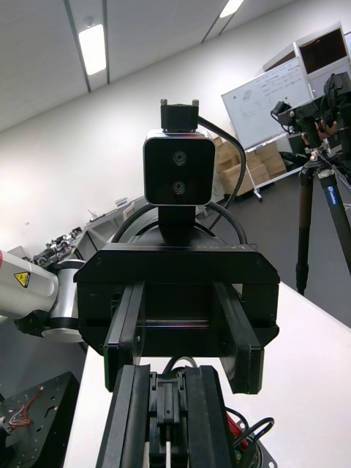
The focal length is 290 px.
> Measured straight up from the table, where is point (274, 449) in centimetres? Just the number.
0.0
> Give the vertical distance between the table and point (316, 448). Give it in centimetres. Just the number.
0.0
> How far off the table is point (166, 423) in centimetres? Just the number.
45.7
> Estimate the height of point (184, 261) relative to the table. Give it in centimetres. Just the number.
46.6
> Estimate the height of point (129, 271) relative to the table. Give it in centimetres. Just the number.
47.4
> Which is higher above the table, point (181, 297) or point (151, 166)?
point (151, 166)
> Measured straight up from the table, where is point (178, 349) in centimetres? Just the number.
42.2
